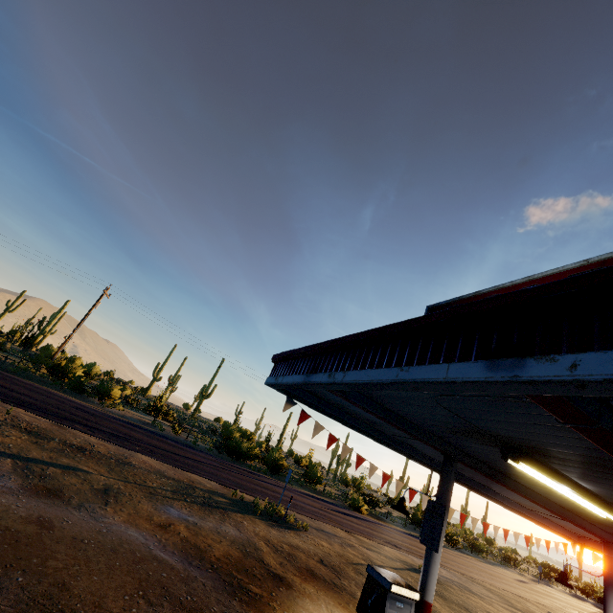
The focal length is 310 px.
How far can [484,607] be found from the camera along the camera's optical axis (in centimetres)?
1342

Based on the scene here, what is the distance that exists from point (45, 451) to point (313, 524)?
11322mm

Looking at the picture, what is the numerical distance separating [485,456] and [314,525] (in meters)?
11.2

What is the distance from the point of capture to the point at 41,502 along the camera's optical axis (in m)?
6.34

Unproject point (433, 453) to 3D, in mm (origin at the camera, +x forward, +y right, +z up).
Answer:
(8383, 3471, -4021)

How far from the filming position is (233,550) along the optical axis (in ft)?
26.7

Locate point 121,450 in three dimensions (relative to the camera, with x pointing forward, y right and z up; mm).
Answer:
(12383, -7488, -5824)

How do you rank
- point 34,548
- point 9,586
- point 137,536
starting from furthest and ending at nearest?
point 137,536 → point 34,548 → point 9,586

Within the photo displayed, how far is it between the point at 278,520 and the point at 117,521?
7499 millimetres

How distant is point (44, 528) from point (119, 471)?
4796 mm

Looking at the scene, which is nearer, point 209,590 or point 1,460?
point 209,590

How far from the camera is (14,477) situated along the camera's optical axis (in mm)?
6816

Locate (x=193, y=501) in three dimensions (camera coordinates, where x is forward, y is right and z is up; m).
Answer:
(10.37, -3.81, -6.59)

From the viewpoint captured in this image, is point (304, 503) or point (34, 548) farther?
point (304, 503)

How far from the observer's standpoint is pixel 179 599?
17.5 feet

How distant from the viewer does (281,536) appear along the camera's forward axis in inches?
424

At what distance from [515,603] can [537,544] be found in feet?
39.0

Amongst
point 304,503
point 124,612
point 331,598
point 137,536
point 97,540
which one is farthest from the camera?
point 304,503

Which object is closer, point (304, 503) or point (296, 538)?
point (296, 538)

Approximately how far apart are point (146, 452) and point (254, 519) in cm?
585

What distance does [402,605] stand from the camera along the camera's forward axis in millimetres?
5055

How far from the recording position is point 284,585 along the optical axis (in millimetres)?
7410

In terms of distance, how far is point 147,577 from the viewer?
18.1 feet
